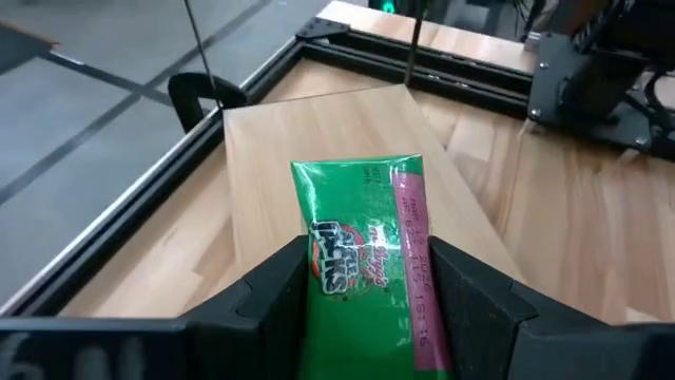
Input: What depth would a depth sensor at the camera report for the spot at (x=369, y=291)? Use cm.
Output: 8.4 cm
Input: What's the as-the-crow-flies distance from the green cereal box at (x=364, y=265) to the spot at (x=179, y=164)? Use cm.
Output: 28.9 cm
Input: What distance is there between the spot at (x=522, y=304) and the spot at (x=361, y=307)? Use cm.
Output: 3.5 cm
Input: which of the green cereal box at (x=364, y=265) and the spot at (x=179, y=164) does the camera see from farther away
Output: the spot at (x=179, y=164)
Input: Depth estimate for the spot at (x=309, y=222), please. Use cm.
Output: 9.2 cm
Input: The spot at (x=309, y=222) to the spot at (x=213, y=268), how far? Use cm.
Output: 21.3 cm
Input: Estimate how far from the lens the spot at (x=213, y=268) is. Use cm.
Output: 27.5 cm
